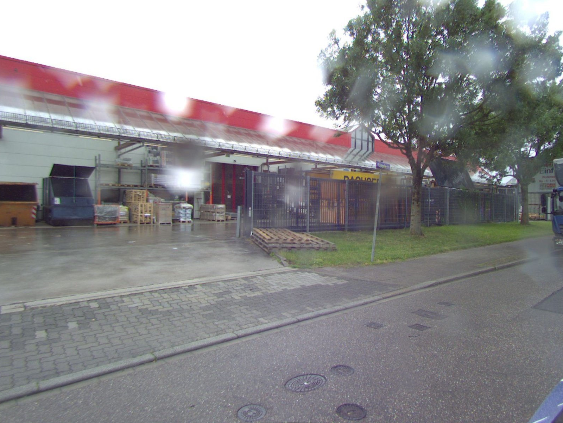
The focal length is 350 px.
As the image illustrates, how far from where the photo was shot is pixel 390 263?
9217 millimetres

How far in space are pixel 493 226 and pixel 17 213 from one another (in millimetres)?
26361

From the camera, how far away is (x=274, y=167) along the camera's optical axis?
31686 millimetres

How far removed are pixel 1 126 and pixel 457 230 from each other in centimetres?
2287

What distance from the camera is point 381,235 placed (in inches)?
603

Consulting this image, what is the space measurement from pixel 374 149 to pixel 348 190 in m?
25.5

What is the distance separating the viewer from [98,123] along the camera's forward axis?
74.8ft

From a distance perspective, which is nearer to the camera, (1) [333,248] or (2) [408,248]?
(1) [333,248]

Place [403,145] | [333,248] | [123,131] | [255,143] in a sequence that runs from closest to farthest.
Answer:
[333,248] → [403,145] → [123,131] → [255,143]

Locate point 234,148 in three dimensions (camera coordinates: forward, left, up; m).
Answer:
(23.44, 3.10, 4.07)

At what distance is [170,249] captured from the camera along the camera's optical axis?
33.5 feet

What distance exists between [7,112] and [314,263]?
20.8m

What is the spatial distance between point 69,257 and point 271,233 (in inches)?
216

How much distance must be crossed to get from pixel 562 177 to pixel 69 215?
21581mm

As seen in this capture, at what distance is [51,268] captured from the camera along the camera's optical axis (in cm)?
733

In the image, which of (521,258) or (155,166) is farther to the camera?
(155,166)

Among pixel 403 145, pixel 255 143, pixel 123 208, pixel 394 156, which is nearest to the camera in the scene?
pixel 403 145

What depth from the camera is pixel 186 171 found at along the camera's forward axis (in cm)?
2504

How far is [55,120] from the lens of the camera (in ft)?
56.7

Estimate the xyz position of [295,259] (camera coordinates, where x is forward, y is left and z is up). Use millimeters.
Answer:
(8846, -351, -1175)

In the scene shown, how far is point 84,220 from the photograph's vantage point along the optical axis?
18.3 metres

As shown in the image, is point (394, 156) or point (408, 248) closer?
point (408, 248)

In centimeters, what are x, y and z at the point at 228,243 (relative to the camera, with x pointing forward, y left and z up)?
(1163, 175, -101)
